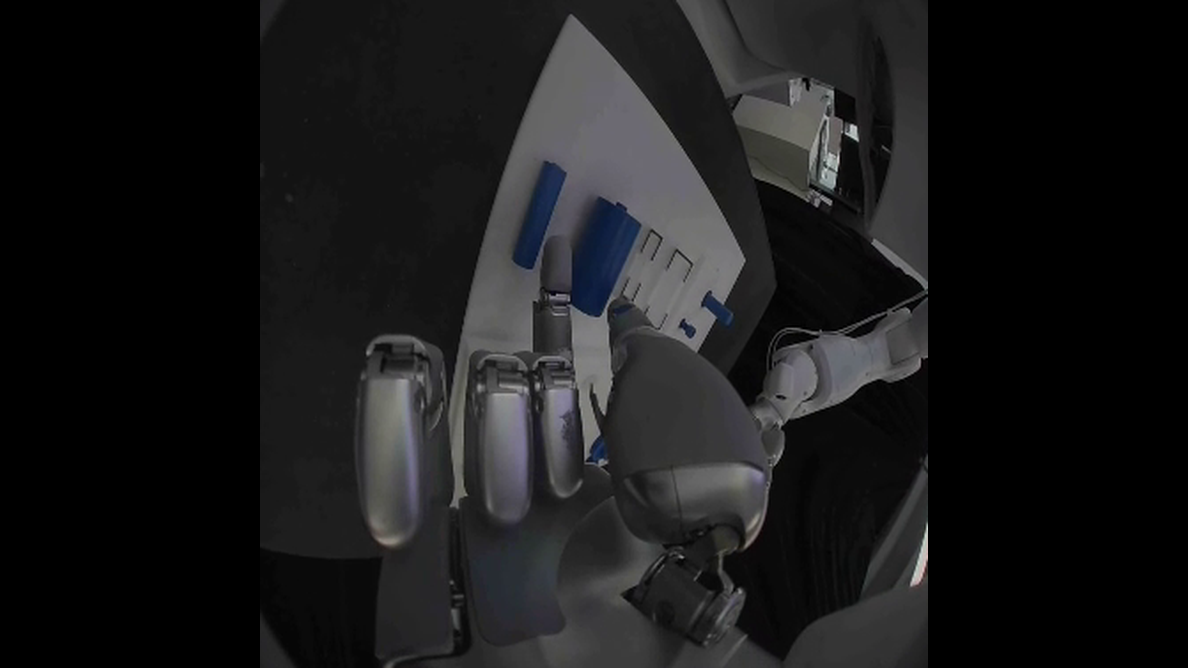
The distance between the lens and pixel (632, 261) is 19 cm.
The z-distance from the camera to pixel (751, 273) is 42 cm.
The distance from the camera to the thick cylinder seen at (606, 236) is 14 cm.
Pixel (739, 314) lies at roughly 48 cm from the camera.
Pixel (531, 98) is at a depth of 10 cm.
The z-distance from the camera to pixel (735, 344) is 58 cm.
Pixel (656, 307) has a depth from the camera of 22 cm.
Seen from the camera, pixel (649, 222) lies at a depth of 19 cm.
